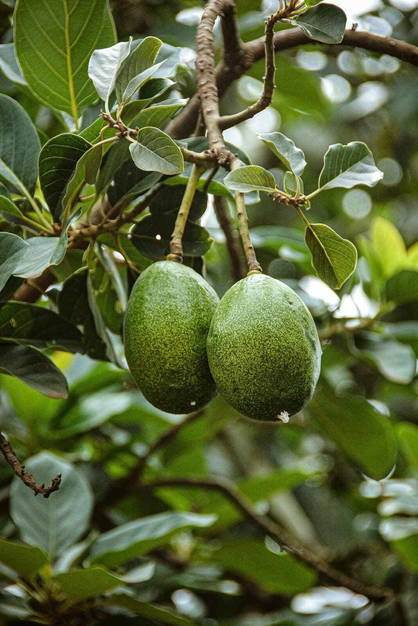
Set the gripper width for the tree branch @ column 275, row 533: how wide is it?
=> 13 millimetres wide.
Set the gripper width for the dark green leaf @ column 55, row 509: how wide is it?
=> 84 millimetres wide.
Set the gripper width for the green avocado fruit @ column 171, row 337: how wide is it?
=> 63 millimetres wide.
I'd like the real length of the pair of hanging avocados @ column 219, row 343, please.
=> That's around 148 millimetres.
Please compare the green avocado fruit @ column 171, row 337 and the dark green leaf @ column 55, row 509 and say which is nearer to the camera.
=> The green avocado fruit is nearer.
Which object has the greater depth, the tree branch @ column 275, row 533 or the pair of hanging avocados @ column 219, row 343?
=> The tree branch, I'd say.
